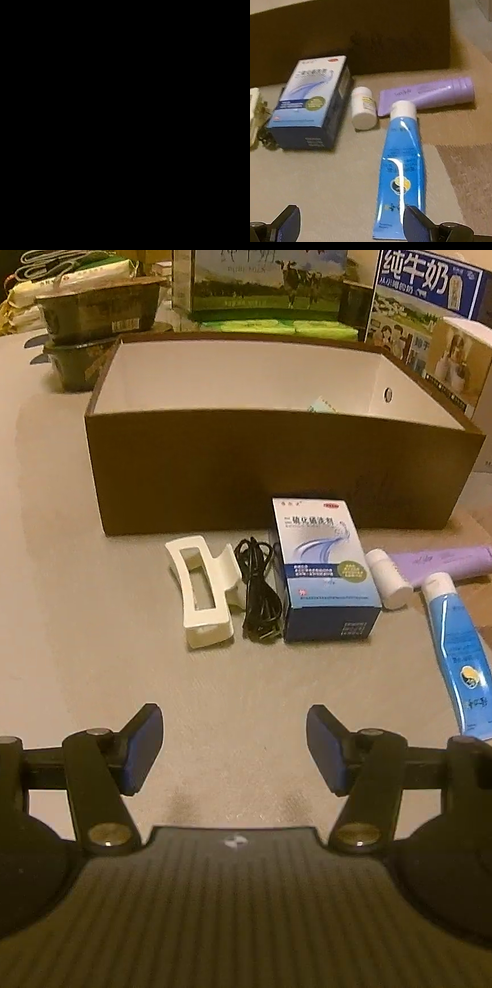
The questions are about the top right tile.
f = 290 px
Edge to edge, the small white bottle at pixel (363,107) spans 0.028 m.
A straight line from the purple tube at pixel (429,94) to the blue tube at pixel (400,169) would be 0.096 m long.
